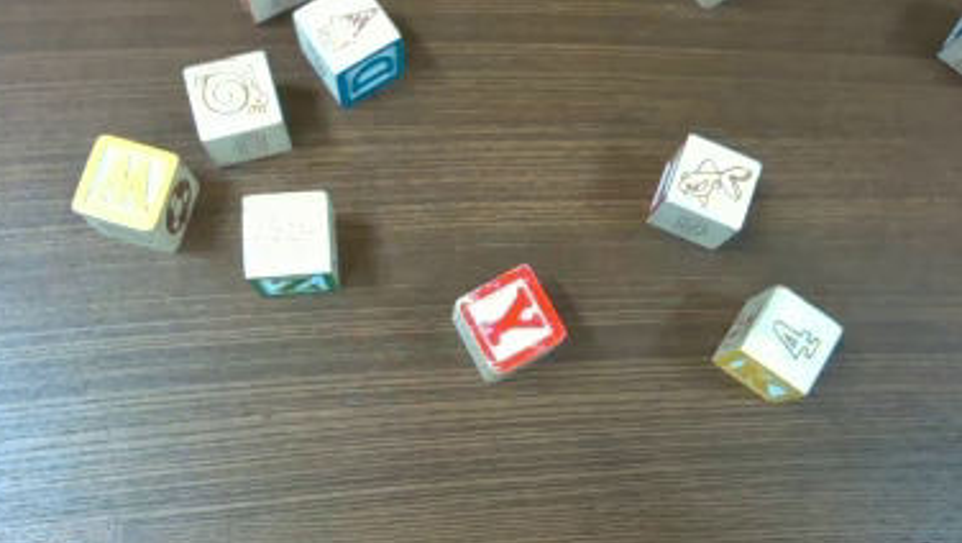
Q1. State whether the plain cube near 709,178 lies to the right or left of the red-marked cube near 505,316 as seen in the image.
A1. right

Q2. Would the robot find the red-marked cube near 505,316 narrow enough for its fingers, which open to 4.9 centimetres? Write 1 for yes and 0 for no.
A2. 1

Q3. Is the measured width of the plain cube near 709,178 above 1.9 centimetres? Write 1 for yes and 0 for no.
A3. 1

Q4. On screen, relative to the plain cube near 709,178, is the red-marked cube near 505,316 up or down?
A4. down

